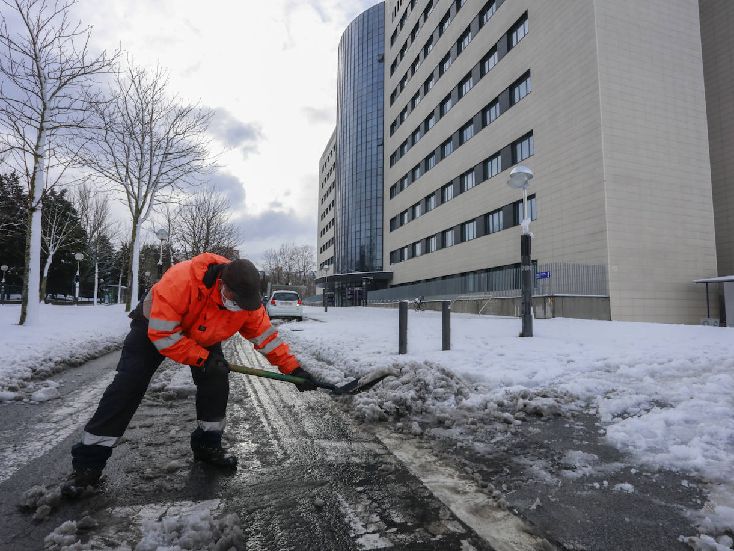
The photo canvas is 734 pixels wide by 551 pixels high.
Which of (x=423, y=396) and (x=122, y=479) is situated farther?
(x=423, y=396)

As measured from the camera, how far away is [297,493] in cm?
237

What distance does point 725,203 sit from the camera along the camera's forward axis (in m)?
20.6

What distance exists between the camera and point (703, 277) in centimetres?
1811

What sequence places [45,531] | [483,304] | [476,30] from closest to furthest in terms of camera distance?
[45,531], [483,304], [476,30]

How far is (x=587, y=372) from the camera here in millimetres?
5005

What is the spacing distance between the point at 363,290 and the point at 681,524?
1841 inches

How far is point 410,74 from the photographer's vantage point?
128 ft

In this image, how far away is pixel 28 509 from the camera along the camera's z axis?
7.31 ft

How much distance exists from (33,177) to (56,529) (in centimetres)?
1339

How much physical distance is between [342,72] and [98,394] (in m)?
58.1

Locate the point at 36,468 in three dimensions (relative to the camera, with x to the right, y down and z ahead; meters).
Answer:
(-2.13, 1.25, 2.76)

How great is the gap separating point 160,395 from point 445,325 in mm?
4455

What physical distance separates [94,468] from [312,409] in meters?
2.05

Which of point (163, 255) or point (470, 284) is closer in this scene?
point (470, 284)

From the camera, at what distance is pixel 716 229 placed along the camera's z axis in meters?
20.7

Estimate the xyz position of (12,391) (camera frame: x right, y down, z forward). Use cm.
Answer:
(-417, 136, 502)

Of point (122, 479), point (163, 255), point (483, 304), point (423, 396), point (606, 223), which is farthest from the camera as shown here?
point (163, 255)

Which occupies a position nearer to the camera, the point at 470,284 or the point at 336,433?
the point at 336,433

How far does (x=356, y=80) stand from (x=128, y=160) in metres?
39.1

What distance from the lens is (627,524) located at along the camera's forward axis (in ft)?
6.48

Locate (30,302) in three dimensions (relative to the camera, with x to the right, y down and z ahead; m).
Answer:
(-9.11, 0.74, 11.56)

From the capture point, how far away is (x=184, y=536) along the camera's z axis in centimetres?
184
